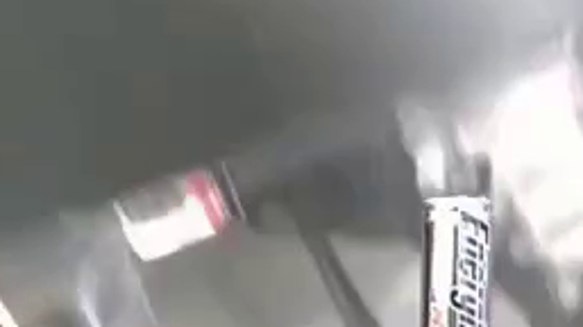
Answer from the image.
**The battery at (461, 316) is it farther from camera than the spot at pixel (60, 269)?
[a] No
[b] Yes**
[a]

